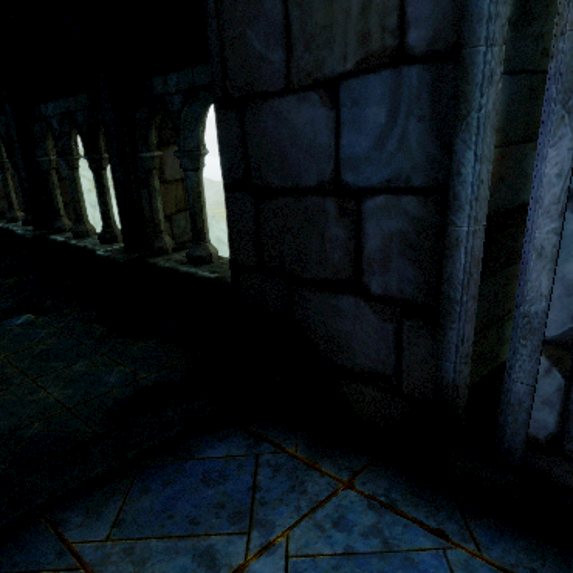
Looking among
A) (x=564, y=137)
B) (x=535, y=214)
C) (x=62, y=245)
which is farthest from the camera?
(x=62, y=245)

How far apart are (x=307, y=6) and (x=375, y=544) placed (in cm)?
217

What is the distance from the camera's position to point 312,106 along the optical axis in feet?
7.47

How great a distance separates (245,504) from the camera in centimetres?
208

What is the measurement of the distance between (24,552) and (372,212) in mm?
2015

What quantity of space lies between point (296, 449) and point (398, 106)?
1.62 m

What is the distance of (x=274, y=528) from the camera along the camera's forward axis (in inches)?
76.3

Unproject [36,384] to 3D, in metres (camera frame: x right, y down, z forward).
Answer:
(-2.78, 1.10, 5.21)

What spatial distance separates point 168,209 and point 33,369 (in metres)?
2.68

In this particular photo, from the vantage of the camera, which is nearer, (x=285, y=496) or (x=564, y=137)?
(x=564, y=137)

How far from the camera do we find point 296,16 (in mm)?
2224

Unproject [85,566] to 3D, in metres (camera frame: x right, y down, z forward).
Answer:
(-0.78, 1.09, 1.77)

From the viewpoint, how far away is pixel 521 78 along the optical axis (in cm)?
187

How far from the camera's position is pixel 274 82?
2401 mm

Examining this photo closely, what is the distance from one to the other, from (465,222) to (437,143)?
0.31 metres

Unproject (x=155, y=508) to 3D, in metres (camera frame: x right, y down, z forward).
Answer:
(-0.58, 0.99, 2.06)

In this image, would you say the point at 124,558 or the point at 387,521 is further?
the point at 387,521

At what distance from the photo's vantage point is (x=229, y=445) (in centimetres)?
251

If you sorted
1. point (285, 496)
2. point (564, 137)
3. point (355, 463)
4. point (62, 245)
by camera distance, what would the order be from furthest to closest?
1. point (62, 245)
2. point (355, 463)
3. point (285, 496)
4. point (564, 137)

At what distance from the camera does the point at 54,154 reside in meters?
8.70

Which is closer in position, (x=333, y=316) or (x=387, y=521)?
(x=387, y=521)

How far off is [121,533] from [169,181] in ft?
17.7

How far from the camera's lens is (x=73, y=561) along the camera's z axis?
1.79 metres
